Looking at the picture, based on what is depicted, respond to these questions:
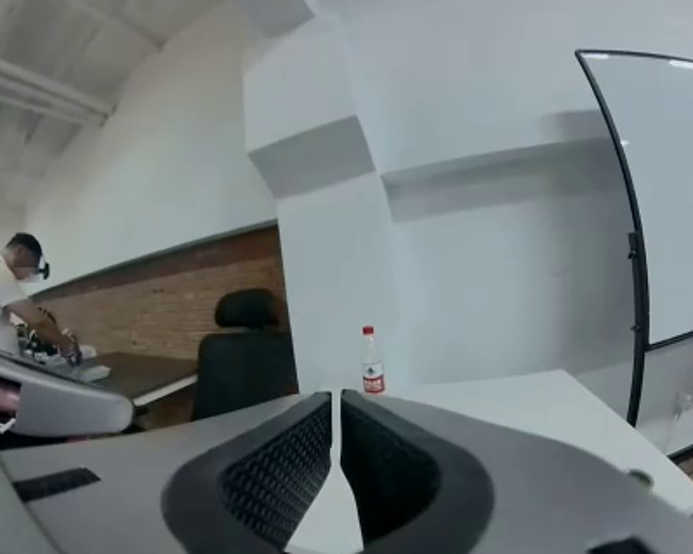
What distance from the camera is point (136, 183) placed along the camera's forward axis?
1.333m

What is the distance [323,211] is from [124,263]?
59.24 inches

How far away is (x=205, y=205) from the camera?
45.05 inches

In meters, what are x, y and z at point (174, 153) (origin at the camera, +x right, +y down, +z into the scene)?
(-0.969, -0.691, 1.218)

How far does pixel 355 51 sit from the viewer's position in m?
0.851

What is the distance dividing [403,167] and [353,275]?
40.4 centimetres

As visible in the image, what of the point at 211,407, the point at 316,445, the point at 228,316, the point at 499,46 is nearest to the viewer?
the point at 316,445

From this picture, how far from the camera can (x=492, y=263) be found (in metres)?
0.907

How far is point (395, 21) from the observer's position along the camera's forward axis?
80.1 cm

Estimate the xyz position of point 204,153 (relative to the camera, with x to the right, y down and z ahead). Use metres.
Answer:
(-0.724, -0.626, 1.147)

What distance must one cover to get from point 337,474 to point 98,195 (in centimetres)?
242.8

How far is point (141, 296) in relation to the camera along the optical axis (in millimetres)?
1527

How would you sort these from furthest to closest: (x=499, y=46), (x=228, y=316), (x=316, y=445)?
(x=228, y=316) > (x=499, y=46) > (x=316, y=445)

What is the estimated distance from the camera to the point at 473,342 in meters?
0.934

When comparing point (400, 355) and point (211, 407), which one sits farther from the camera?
point (211, 407)

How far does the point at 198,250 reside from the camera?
1338 millimetres

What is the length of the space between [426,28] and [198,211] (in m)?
1.306

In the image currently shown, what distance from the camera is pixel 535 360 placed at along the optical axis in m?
0.865

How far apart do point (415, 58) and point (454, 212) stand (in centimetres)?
61.4

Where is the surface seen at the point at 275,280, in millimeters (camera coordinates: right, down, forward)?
(-335, 18, 1209)

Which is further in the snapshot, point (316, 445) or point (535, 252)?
point (535, 252)

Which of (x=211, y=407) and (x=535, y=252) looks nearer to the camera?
(x=535, y=252)

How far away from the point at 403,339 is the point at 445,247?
37.9cm
